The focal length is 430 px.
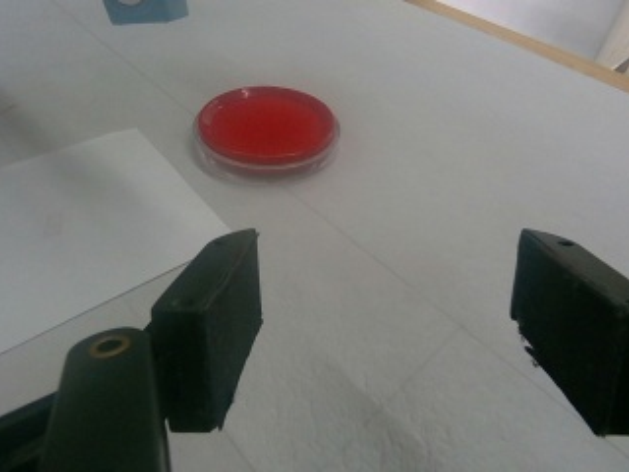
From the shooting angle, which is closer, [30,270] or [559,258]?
[559,258]

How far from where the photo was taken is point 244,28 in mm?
365

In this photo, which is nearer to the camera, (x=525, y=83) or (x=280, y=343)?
(x=280, y=343)

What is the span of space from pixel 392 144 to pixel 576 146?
4.98 inches

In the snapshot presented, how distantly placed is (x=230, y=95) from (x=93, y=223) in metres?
0.107

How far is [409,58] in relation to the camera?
13.63 inches

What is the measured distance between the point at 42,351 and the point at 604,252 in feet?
0.808

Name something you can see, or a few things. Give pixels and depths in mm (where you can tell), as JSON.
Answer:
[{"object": "red dish", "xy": [268, 126], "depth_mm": 240}, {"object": "blue block", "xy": [142, 8]}]

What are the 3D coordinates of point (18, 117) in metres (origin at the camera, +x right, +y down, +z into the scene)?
(-0.167, -0.067, 0.255)

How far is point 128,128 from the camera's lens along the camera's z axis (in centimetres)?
25.3

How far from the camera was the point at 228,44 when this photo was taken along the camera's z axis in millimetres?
342

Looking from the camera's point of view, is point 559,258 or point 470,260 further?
point 470,260

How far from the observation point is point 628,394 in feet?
0.211

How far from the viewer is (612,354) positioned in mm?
64

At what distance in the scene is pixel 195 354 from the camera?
0.068 metres

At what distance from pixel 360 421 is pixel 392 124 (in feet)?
0.624

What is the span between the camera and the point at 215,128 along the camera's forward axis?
23.5 cm

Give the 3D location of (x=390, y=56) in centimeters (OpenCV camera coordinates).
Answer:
(6.3, -14.9, 34.8)
